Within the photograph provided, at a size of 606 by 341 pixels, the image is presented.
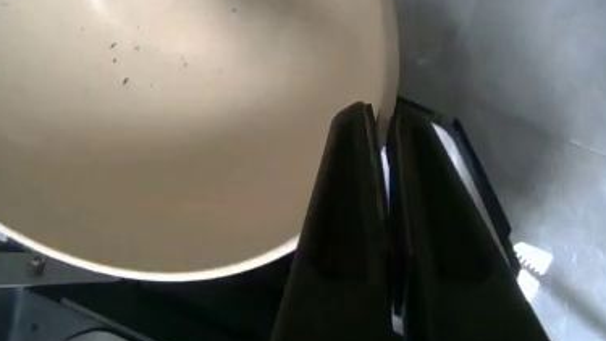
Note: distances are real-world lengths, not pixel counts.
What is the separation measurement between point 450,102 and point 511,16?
0.433 feet

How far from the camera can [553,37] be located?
2.081ft

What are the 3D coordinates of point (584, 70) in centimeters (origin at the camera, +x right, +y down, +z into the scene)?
(35.3, -12.5, 63.5)

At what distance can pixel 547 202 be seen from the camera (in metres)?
0.683

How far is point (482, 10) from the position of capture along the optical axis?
64.7 centimetres

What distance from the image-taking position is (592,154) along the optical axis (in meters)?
0.655

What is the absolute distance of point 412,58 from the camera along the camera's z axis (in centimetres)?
68.5

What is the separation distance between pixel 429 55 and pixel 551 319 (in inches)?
15.82

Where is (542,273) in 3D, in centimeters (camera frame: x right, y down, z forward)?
(32.4, 14.0, 70.7)

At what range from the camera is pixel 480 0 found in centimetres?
64.5

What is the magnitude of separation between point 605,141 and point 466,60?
0.669 ft

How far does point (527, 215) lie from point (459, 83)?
0.199 m

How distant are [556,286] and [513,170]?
0.173 meters

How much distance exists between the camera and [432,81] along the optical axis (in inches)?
26.98

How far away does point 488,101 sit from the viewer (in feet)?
2.205

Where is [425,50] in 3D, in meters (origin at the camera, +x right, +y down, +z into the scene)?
(0.161, -0.156, 0.677)

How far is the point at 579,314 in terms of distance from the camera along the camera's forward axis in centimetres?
71.1

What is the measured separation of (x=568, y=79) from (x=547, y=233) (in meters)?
0.205
